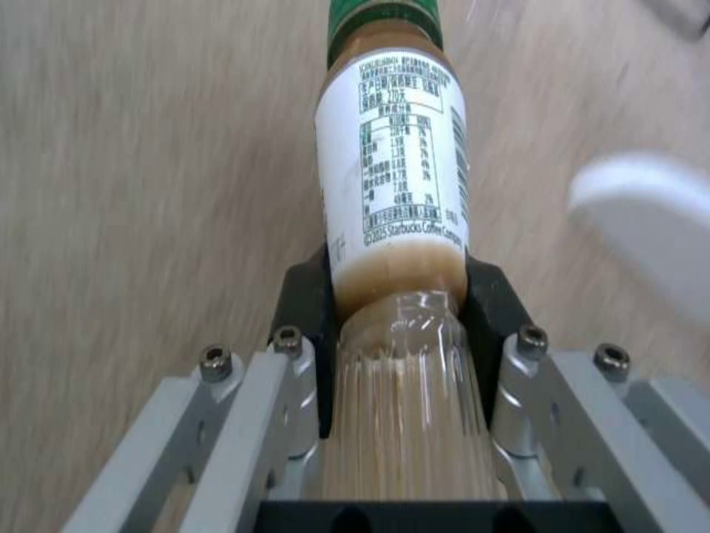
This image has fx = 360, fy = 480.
Operator: From this vantage point, how far off is pixel column 653, row 192?
Robot: Roughly 8.1 inches
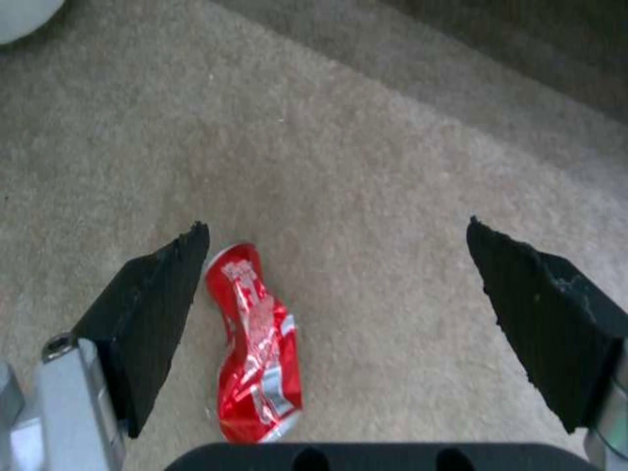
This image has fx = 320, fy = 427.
Operator: From this vantage point, how far off is the crushed red wrapper at pixel column 258, row 341?
Robot: Roughly 10.2 inches
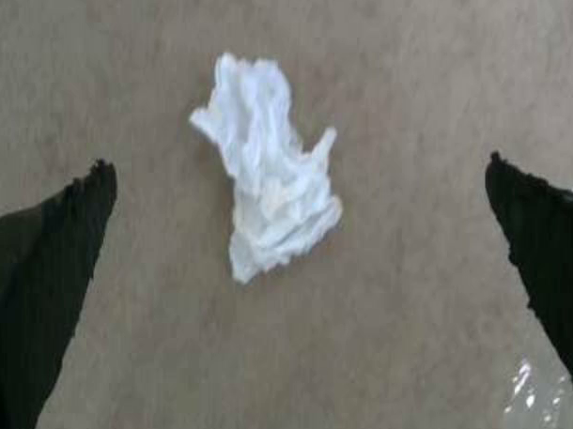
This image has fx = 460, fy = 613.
Operator: From this vantage point, how far off is the crumpled tissue at pixel column 270, row 166?
Robot: Roughly 11.8 inches
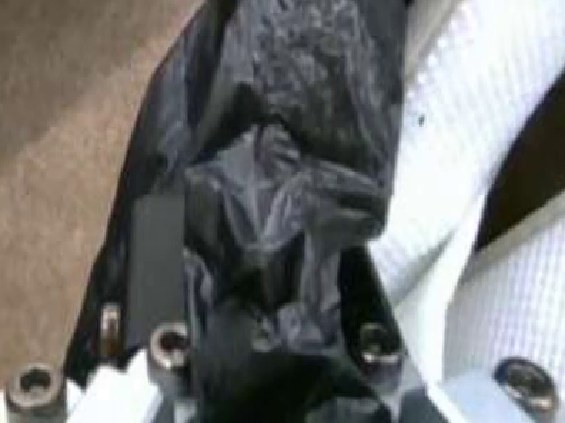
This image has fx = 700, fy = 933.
Operator: From this vantage point, how far off is the black bag at pixel column 308, row 86?
Robot: Roughly 4.4 inches
